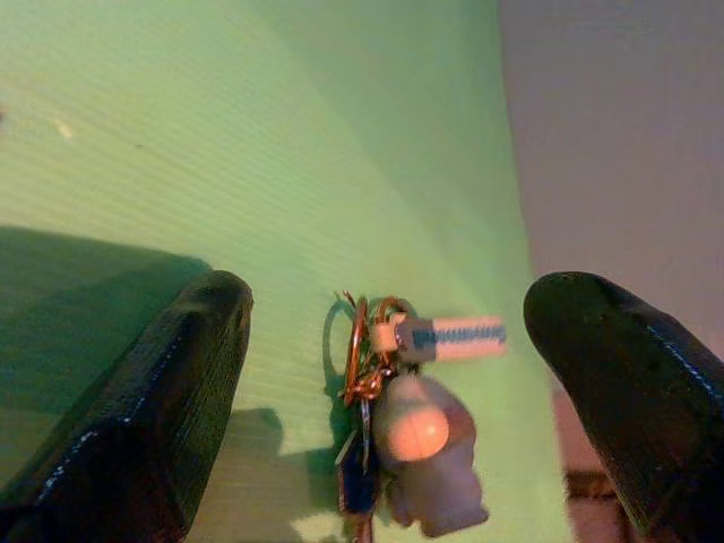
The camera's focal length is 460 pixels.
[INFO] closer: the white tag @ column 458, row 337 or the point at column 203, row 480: The point at column 203, row 480
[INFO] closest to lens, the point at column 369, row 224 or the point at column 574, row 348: The point at column 574, row 348
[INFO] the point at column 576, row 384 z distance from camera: 9 cm
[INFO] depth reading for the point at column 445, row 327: 14 cm
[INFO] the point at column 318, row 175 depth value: 14 cm
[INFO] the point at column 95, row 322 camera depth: 8 cm
